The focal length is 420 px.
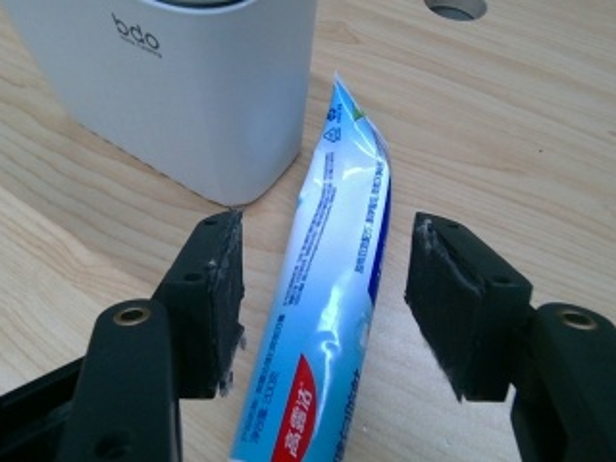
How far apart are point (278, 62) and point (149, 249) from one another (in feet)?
0.358

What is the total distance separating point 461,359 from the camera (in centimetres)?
8.1

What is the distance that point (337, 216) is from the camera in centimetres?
18.6

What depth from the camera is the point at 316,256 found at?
17.5 centimetres

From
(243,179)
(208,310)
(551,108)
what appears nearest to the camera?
(208,310)

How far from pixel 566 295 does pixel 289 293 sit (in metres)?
0.138

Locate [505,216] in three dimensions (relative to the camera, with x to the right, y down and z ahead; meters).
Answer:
(0.105, -0.008, 0.227)

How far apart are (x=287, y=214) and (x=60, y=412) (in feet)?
0.536

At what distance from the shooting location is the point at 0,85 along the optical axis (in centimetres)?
25.8

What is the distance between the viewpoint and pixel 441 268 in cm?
8.9

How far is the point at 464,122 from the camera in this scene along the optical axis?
0.264 meters

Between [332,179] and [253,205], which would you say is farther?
[253,205]

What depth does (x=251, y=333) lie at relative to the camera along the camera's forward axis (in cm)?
18.6

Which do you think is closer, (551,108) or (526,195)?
(526,195)

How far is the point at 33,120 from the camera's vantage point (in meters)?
0.245

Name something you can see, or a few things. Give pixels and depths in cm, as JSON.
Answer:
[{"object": "holder", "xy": [174, 87], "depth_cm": 15.2}, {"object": "tube", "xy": [328, 280], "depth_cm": 16.5}]

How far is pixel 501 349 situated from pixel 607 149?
244mm

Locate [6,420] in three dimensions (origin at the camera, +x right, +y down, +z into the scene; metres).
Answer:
(-0.044, 0.028, 0.059)
